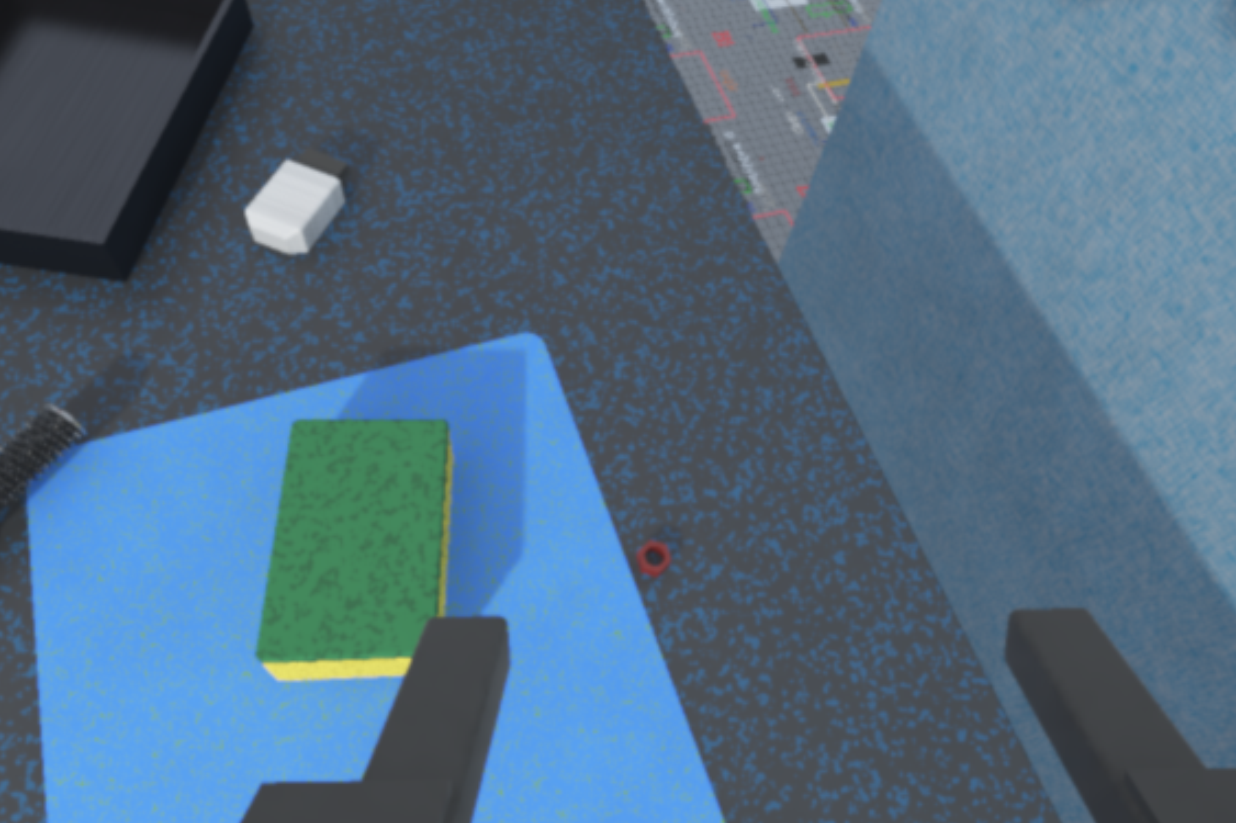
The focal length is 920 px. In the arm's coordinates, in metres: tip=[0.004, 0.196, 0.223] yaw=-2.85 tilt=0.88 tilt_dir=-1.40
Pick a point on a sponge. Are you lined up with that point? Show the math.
Sponge: at (356, 547)
Going straight down, the gripper lands at: (625, 791)
Offset right in the picture ≈ -0.107 m
Offset up in the picture ≈ 0.081 m
Picture right, in the arm's axes = (cos(yaw), sin(yaw)) = (cos(-2.85), sin(-2.85)) = (-0.958, -0.287)
Picture up, in the arm's axes = (-sin(yaw), cos(yaw)) = (0.287, -0.958)
Move = offset right × picture right + offset up × picture up = -0.107 × (-0.958, -0.287) + 0.081 × (0.287, -0.958) = (0.126, -0.047) m
Target = tip + move = (0.004, 0.196) + (0.126, -0.047) = (0.130, 0.149) m
Length of the move = √(0.126² + (-0.047)²) = 0.134 m
Lined up (within 0.02 m)? 0.134 ≥ 0.02, so no
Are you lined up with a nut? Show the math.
Nut: at (661, 551)
Going straight down, the gripper lands at: (625, 791)
Offset right in the picture ≈ 0.015 m
Offset up in the picture ≈ 0.094 m
Picture right, in the arm's axes = (cos(yaw), sin(yaw)) = (cos(-2.85), sin(-2.85)) = (-0.958, -0.287)
Picture up, in the arm's axes = (-sin(yaw), cos(yaw)) = (0.287, -0.958)
Move = offset right × picture right + offset up × picture up = 0.015 × (-0.958, -0.287) + 0.094 × (0.287, -0.958) = (0.013, -0.094) m
Target = tip + move = (0.004, 0.196) + (0.013, -0.094) = (0.017, 0.102) m
Length of the move = √(0.013² + (-0.094)²) = 0.095 m
Lined up (within 0.02 m)? 0.095 ≥ 0.02, so no
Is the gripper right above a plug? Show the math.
Plug: at (299, 203)
Going straight down, the gripper lands at: (625, 791)
Offset right in the picture ≈ -0.164 m
Offset up in the picture ≈ 0.259 m
Picture right, in the arm's axes = (cos(yaw), sin(yaw)) = (cos(-2.85), sin(-2.85)) = (-0.958, -0.287)
Picture up, in the arm's axes = (-sin(yaw), cos(yaw)) = (0.287, -0.958)
Move = offset right × picture right + offset up × picture up = -0.164 × (-0.958, -0.287) + 0.259 × (0.287, -0.958) = (0.231, -0.201) m
Target = tip + move = (0.004, 0.196) + (0.231, -0.201) = (0.235, -0.005) m
Length of the move = √(0.231² + (-0.201)²) = 0.306 m
Lined up (within 0.02 m)? 0.306 ≥ 0.02, so no
